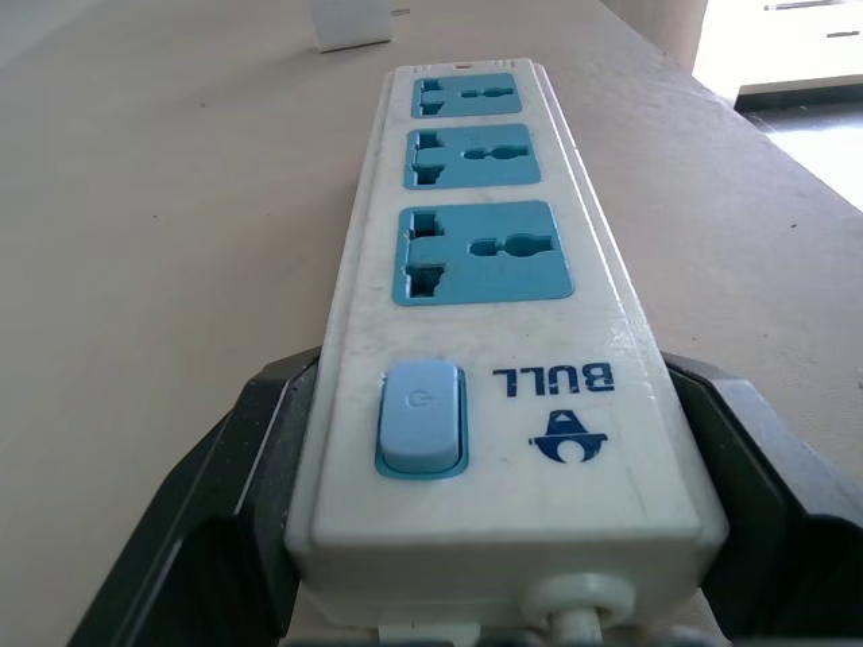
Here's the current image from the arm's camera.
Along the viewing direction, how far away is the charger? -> The z-distance from the camera to the charger is 30.3cm.
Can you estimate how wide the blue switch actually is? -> The blue switch is approximately 1.3cm in width.
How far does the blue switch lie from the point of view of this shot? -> The blue switch appears at a camera distance of 7.4cm.
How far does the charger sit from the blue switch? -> The actual distance between the blue switch and the charger is close to 29.8cm.
